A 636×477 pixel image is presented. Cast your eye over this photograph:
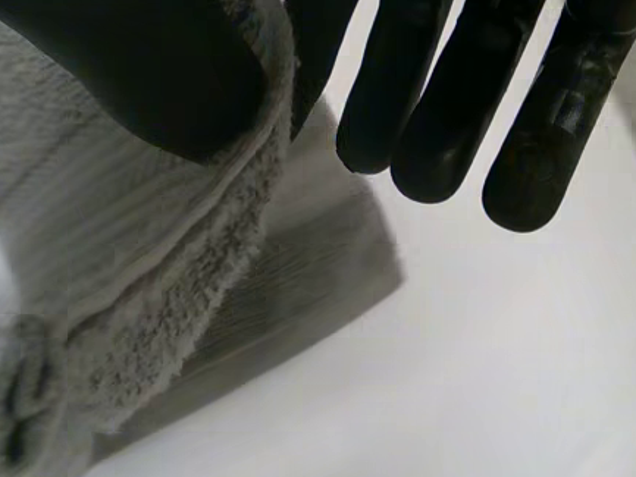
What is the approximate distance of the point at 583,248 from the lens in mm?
529

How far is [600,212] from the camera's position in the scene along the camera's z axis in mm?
554

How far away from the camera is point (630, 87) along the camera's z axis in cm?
62.5

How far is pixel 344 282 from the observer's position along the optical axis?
1.276 feet

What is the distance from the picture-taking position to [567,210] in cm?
53.1

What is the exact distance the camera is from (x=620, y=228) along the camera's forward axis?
565 mm

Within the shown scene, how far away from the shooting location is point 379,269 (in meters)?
0.406

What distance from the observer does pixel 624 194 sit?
23.06 inches
